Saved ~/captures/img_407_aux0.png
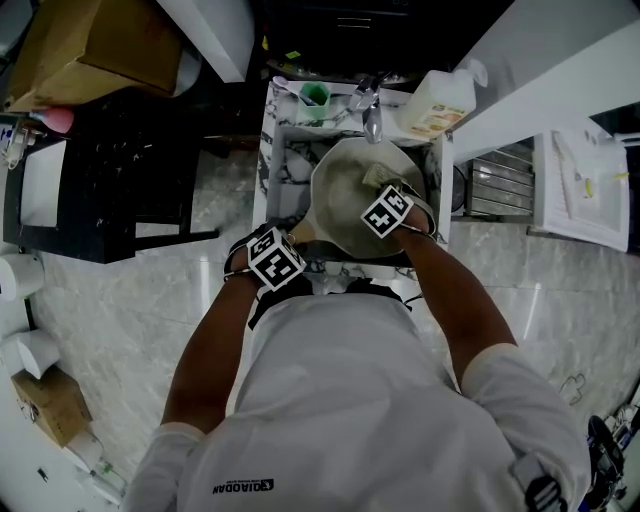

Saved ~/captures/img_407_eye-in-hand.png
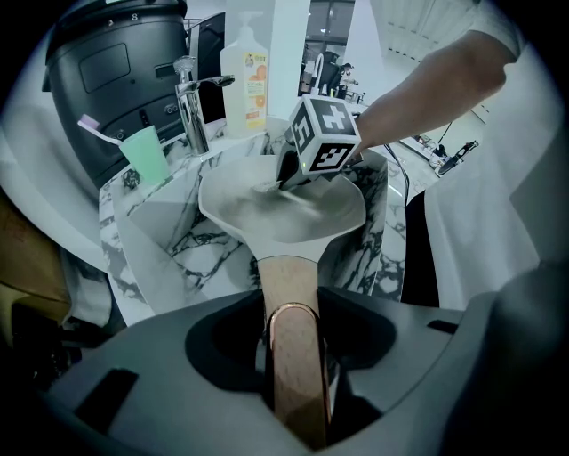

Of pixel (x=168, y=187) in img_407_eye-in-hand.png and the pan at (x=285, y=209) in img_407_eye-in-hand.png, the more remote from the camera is the pan at (x=285, y=209) in img_407_eye-in-hand.png.
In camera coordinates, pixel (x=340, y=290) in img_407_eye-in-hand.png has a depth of 6.3 cm.
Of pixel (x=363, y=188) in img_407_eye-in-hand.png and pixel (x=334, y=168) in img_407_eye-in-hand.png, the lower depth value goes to pixel (x=334, y=168) in img_407_eye-in-hand.png.
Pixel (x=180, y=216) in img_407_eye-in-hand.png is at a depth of 24.7 cm.
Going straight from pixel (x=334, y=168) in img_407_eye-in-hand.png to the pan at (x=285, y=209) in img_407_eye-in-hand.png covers 17.0 cm.
